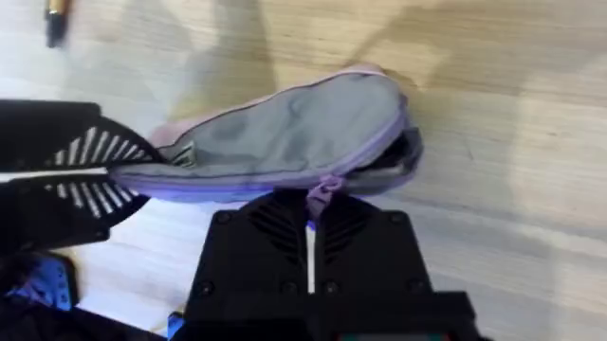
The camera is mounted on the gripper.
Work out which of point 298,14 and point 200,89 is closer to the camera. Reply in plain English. Looking at point 298,14 and point 200,89, the camera sits closer to point 298,14.
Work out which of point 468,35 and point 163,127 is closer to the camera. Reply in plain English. Looking at point 468,35 and point 163,127, the camera sits closer to point 468,35.
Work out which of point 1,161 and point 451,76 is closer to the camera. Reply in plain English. Looking at point 1,161 and point 451,76, the camera sits closer to point 1,161.
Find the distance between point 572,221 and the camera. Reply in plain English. The image puts point 572,221 at a depth of 24.4 cm.
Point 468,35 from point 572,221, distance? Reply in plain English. Point 468,35 and point 572,221 are 15.0 cm apart.
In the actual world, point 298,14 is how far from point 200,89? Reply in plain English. The 3D distance between point 298,14 and point 200,89 comes to 10.1 cm.
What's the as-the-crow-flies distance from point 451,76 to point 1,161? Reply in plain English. A string stretched from point 451,76 to point 1,161 would measure 26.9 cm.
